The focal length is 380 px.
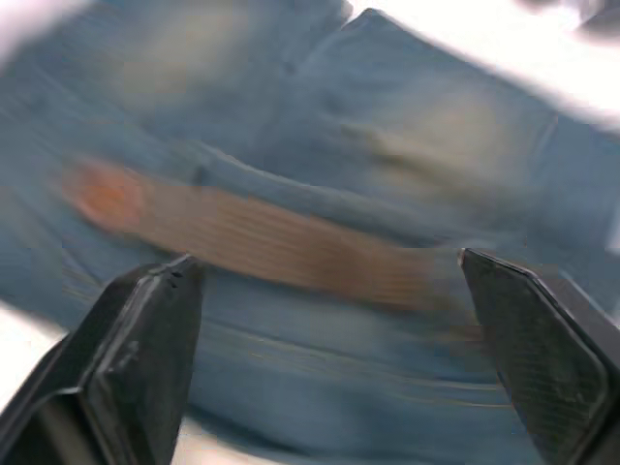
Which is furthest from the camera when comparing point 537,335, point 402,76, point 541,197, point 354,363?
point 402,76

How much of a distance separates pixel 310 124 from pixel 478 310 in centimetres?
21.0

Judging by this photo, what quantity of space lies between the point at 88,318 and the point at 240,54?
32.1cm

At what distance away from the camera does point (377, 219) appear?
0.746 ft

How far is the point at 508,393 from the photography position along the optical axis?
81mm

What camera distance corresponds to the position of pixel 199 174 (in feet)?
0.807

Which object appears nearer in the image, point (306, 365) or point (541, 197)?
point (306, 365)

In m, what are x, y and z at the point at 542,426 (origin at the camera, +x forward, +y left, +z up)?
(0.070, -0.043, -0.037)

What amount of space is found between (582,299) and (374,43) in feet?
1.109

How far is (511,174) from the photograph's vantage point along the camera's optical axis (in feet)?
0.830

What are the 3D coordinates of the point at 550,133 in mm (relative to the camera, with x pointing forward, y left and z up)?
(276, -176, 70)

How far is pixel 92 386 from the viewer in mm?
54

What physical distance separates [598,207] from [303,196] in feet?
0.603

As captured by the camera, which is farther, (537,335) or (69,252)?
(69,252)

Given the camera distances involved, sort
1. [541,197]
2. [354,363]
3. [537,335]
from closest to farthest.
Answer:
[537,335] → [354,363] → [541,197]

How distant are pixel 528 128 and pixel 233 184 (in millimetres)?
218

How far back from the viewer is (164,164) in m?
0.252

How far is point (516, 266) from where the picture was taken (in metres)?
0.079

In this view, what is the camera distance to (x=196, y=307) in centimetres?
9.3

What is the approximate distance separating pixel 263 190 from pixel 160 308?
0.172 metres

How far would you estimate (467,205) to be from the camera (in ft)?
0.782

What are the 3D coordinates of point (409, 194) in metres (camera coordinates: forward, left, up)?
(0.242, -0.063, 0.022)
